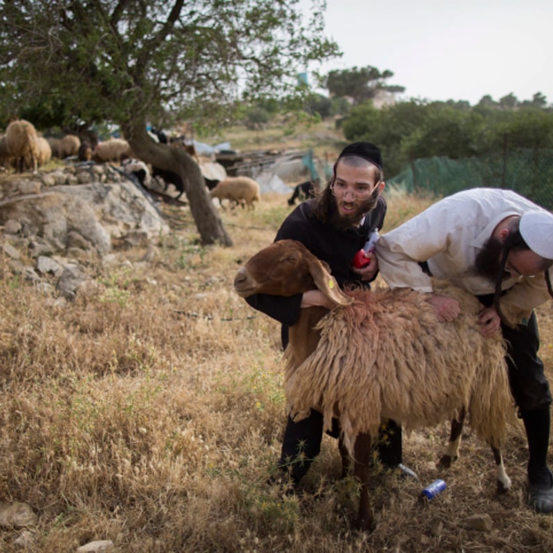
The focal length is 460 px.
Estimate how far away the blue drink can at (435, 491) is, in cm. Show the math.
Edge pixels: (422, 497), (445, 481)
Physical size ≈ 17.7 cm
Apparent size = √((445 - 422)² + (497 - 481)²) = 28 px
Depth = focal length × physical size / apparent size = 460 × 17.7 / 28 = 290.8 cm
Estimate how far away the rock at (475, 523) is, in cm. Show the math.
Edge pixels: (462, 522), (492, 522)
Physical size ≈ 18.0 cm
Apparent size = 492 - 462 = 30 px
Depth = focal length × physical size / apparent size = 460 × 18.0 / 30 = 276.0 cm
